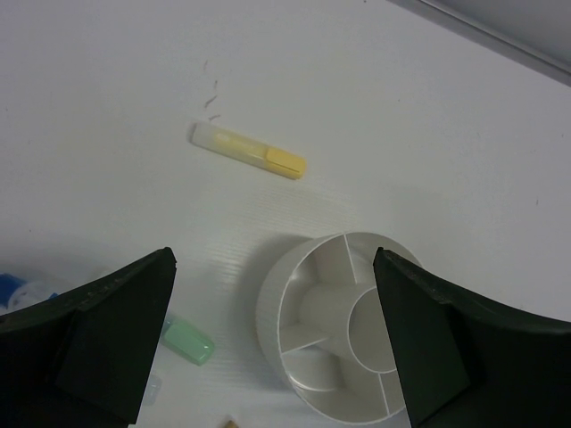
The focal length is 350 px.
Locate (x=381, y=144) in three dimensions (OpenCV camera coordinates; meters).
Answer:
(0.111, -0.083, 0.419)

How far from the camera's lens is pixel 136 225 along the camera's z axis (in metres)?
0.314

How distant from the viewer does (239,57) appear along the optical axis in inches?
14.72

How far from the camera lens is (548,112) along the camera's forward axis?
0.533 meters

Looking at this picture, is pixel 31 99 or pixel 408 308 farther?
pixel 31 99

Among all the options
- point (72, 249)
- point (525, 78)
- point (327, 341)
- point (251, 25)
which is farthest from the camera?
point (525, 78)

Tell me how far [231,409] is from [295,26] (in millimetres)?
411

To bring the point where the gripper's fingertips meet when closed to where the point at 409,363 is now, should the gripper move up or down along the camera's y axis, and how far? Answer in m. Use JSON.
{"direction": "down", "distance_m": 0.028}

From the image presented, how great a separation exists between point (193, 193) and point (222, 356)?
15.5cm

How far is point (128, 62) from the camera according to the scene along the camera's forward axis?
334mm

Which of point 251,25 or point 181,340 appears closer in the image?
point 181,340

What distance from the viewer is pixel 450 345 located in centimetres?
8.2

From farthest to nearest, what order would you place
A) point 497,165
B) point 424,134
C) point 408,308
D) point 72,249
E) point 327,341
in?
1. point 497,165
2. point 424,134
3. point 72,249
4. point 327,341
5. point 408,308

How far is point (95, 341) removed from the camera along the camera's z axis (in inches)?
3.52

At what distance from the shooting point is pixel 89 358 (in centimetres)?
8.7

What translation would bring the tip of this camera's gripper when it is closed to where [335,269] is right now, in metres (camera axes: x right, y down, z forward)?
(0.046, 0.029, 0.153)

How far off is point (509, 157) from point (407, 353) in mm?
485

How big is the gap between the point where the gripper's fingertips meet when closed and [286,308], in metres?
0.198

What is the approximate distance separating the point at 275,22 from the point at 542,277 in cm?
48.2

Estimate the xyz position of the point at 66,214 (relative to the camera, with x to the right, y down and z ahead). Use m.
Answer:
(-0.191, 0.000, 0.297)

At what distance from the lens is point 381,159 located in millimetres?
416

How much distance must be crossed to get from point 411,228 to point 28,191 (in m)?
0.388

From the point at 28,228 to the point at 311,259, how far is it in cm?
24.7

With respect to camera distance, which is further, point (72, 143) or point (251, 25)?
point (251, 25)

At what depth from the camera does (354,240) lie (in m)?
0.307

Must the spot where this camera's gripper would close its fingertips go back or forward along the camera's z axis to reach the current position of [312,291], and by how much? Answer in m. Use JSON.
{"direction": "forward", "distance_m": 0.179}

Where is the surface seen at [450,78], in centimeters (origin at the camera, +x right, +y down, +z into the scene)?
(22.1, -18.7, 47.5)
